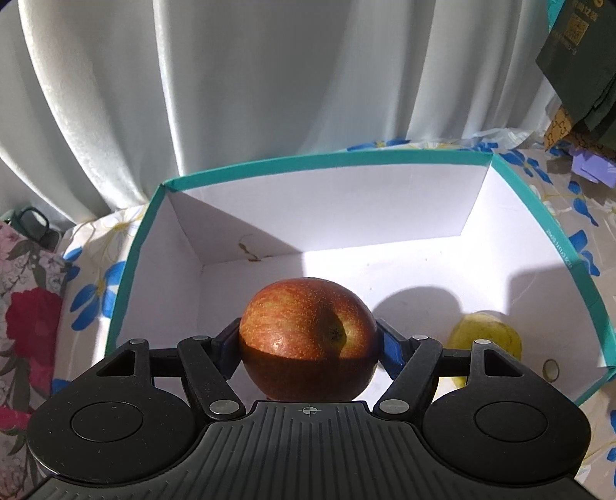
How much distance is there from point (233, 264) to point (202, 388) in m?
0.22

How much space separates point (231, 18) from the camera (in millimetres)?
213

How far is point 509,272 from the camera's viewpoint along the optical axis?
21.2 cm

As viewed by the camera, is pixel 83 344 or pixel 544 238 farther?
pixel 83 344

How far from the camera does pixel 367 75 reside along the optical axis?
0.33 metres

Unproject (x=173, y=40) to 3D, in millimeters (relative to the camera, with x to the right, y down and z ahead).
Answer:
(-132, -208, 201)

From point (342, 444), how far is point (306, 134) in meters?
0.39

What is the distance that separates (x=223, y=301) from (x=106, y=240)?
21.2cm

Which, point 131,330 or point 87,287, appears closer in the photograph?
point 131,330

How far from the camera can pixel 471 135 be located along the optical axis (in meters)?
0.42

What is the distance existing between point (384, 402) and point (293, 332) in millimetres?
49

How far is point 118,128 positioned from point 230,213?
0.19m

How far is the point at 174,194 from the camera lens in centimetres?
21.0

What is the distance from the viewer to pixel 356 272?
269 millimetres

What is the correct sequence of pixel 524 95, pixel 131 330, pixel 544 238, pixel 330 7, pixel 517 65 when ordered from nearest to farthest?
pixel 131 330 < pixel 544 238 < pixel 330 7 < pixel 517 65 < pixel 524 95

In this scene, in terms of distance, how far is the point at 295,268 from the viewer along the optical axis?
0.28m

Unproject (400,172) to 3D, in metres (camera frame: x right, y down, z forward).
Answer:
(0.075, -0.066, 0.219)

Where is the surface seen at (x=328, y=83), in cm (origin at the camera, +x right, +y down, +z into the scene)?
(2.7, -22.0, 32.5)

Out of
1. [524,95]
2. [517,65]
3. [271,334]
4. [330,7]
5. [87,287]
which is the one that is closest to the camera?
[271,334]

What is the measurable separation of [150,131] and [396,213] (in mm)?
288

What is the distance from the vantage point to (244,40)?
240 millimetres

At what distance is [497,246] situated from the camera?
22.7 centimetres

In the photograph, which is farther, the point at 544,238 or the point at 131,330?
the point at 544,238
